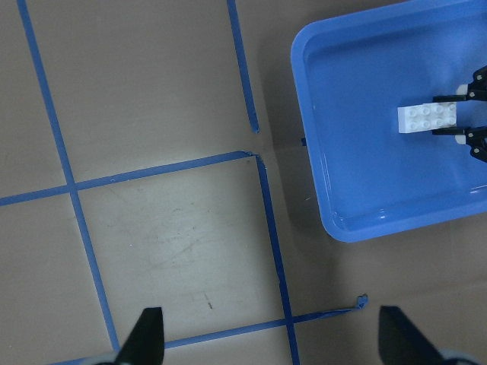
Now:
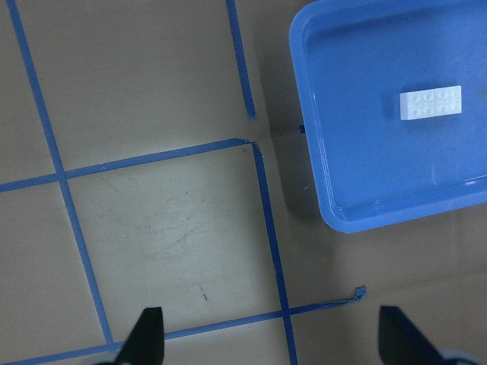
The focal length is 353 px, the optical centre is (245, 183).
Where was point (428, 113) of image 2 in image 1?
[425, 127]
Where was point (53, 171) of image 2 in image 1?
[64, 183]
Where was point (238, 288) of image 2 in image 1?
[242, 297]
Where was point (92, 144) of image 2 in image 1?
[102, 157]
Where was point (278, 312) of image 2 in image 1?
[282, 321]
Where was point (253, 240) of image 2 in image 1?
[256, 250]
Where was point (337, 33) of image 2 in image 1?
[337, 50]
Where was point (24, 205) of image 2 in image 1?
[36, 216]
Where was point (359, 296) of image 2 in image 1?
[361, 305]
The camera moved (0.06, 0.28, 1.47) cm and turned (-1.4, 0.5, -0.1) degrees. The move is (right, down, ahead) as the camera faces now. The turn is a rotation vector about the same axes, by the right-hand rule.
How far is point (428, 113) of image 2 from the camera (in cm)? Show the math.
In image 1: (425, 127)
Lens distortion: small
Without the rotation = (425, 127) rotated by (1.4, -0.5, 0.1) degrees = (422, 119)
Shift in x = 422 - 428 = -6 px, too small to triangulate
Depth: about 41.3 cm
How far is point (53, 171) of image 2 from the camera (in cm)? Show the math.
In image 1: (64, 183)
Lens distortion: small
Without the rotation = (64, 183) rotated by (1.4, -0.5, 0.1) degrees = (60, 174)
Shift in x = 60 - 53 = 7 px, too small to triangulate
Depth: about 42.7 cm
